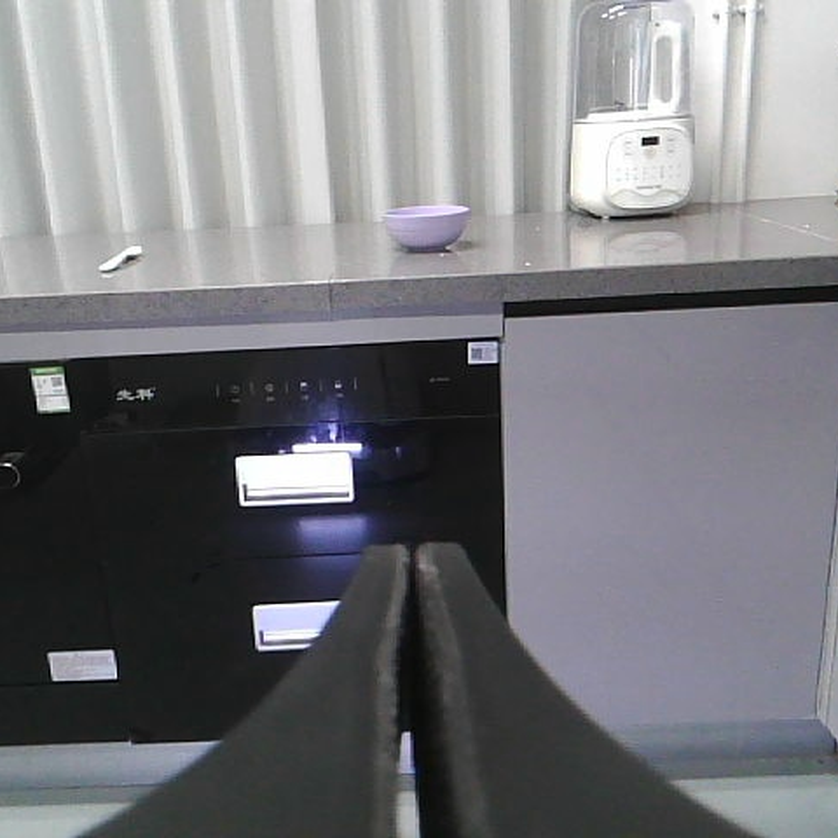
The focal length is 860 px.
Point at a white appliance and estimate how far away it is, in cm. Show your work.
Position in the image: (634, 130)
Edge pixels: (575, 108), (688, 108)
Size in pixels = 688 - 575 = 113 px
Physical size: about 19.6 cm
Distance = focal length * physical size / size in pixels = 860 * 19.6 / 113 = 149.2 cm
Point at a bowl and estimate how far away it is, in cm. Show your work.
Position in the image: (421, 227)
Edge pixels: (386, 227), (463, 227)
Size in pixels = 463 - 386 = 77 px
Physical size: about 12.2 cm
Distance = focal length * physical size / size in pixels = 860 * 12.2 / 77 = 136.3 cm
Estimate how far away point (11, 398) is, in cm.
117.1
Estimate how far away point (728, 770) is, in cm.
135.6
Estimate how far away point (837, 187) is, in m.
1.677
